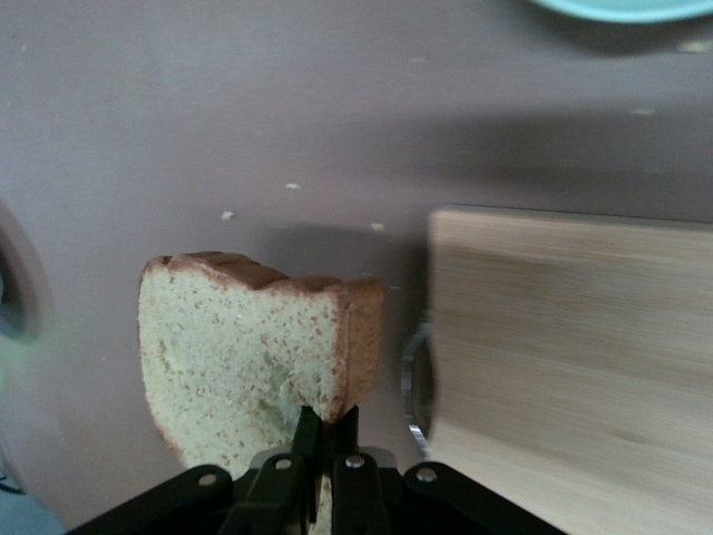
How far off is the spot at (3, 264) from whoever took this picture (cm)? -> approximately 54.5 cm
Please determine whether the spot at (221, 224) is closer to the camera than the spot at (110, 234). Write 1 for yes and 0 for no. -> 1
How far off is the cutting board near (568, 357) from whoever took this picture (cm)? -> approximately 21.5 cm
